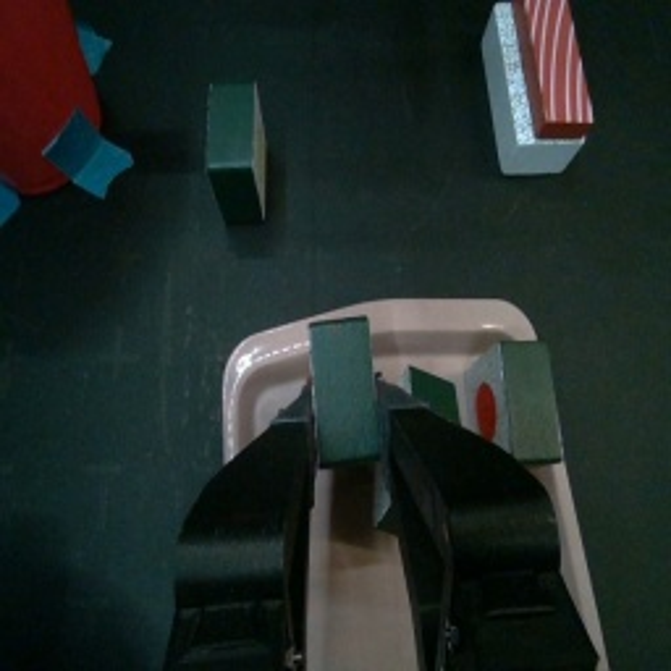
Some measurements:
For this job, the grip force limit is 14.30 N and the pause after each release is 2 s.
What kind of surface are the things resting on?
A dark, flat surface
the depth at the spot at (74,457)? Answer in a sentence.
The distance from the camera to the spot at (74,457) is 18.2 cm.
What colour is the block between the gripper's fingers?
The block between the fingers is green.
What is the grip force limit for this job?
14.30 N
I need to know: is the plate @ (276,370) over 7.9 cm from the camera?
yes
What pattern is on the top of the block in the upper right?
Curved white stripes
